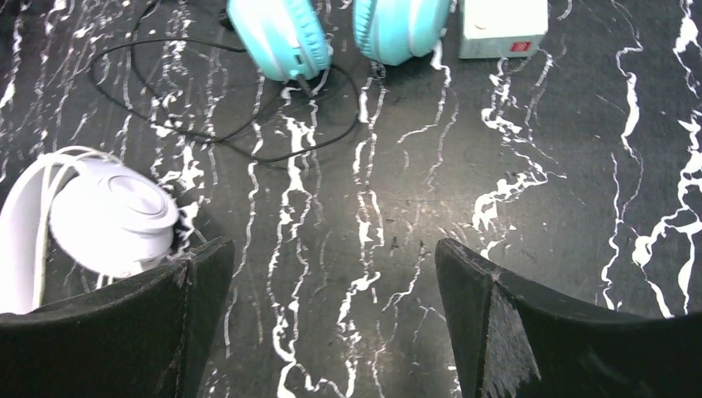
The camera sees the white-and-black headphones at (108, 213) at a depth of 244 millimeters.
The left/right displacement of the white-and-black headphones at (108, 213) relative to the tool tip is 158 millimeters to the left.
